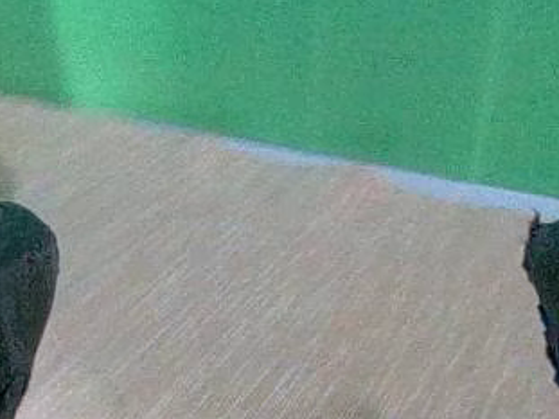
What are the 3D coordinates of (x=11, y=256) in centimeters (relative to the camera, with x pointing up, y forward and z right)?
(-0.6, 8.6, -3.2)

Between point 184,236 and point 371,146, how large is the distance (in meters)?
0.109

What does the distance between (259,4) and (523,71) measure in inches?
5.11

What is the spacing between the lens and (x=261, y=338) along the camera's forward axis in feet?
0.908

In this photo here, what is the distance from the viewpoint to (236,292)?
30.0 centimetres

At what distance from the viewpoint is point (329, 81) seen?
0.365 m

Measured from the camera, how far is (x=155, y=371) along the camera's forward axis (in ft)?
0.867

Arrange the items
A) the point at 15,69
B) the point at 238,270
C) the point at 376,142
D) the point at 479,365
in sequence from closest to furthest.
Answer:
the point at 479,365
the point at 238,270
the point at 376,142
the point at 15,69

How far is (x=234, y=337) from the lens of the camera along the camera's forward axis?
0.277 metres

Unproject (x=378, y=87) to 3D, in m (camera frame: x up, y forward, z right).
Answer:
(0.059, 0.354, 0.047)

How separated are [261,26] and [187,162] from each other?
8.3cm

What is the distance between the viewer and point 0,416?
7.7 centimetres

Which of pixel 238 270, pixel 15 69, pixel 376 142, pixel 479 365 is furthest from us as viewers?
pixel 15 69

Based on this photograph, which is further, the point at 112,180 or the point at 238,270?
the point at 112,180

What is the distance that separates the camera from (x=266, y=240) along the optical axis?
329 millimetres

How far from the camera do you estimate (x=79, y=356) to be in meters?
0.271

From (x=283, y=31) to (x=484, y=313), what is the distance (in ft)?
0.555

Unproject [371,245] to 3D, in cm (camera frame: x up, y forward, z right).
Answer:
(-1.6, 32.3, 4.0)

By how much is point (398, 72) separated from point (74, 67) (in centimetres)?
20.6

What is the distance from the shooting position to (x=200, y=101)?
0.410 meters

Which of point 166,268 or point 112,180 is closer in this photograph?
point 166,268

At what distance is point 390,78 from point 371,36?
22 millimetres
